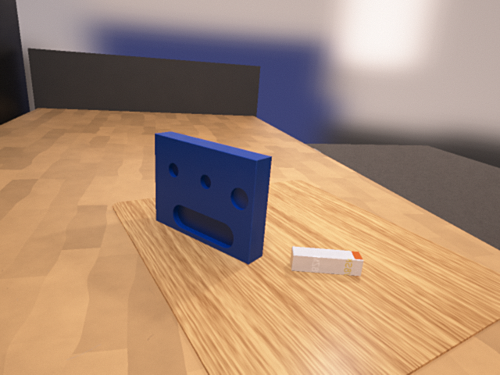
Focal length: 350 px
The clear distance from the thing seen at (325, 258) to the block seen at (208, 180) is 0.033 m.
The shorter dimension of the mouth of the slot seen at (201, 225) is 0.031 m.
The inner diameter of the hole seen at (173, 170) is 0.018 m.
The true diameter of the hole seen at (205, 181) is 0.017 m.
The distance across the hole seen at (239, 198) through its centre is 0.025 m.
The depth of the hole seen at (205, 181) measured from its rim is 0.006 m.
